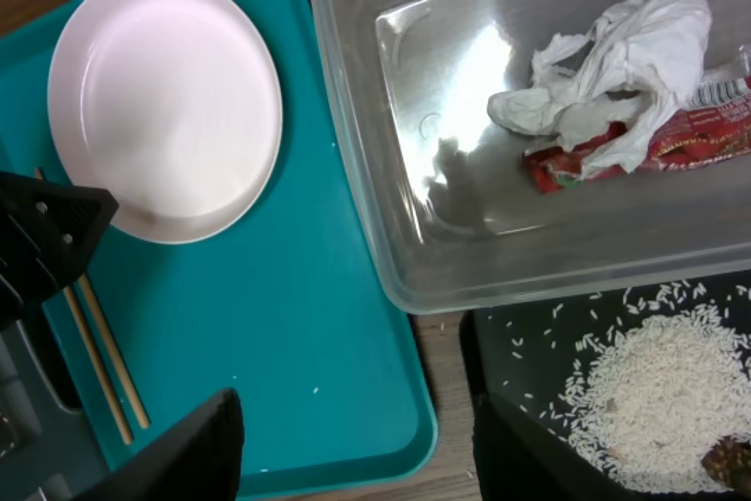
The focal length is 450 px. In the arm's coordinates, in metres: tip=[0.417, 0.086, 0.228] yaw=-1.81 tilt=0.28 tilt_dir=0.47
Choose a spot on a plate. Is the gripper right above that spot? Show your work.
Plate: pixel (167, 102)
Where the gripper would land: (419, 231)
Error right in the image ≈ -0.187 m
Error up in the image ≈ 0.088 m
Image right, in the arm's axes = (cos(yaw), sin(yaw)) = (cos(-1.81), sin(-1.81)) = (-0.237, -0.972)
Image up, in the arm's axes = (-sin(yaw), cos(yaw)) = (0.972, -0.237)
Move = error right × image right + error up × image up = -0.187 × (-0.237, -0.972) + 0.088 × (0.972, -0.237) = (0.130, 0.161) m
Target = tip + move = (0.417, 0.086) + (0.130, 0.161) = (0.547, 0.247) m
Distance to move = √(0.130² + 0.161²) = 0.207 m
Lined up (within 0.02 m)? 0.207 ≥ 0.02, so no
